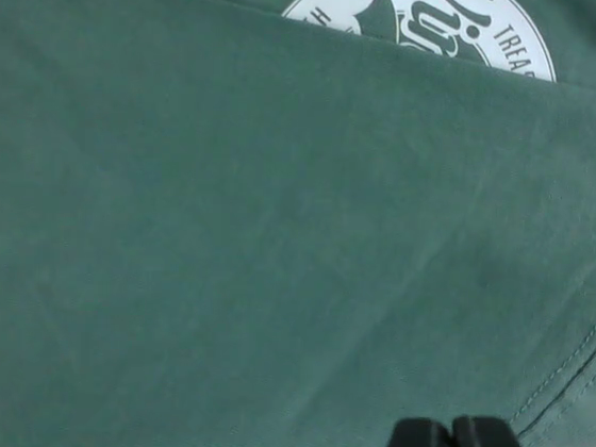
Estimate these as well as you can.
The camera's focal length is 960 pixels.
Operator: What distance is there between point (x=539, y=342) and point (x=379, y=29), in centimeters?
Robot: 9.9 cm
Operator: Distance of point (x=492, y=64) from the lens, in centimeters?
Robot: 26.7 cm
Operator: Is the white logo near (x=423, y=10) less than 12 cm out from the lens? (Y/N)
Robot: N
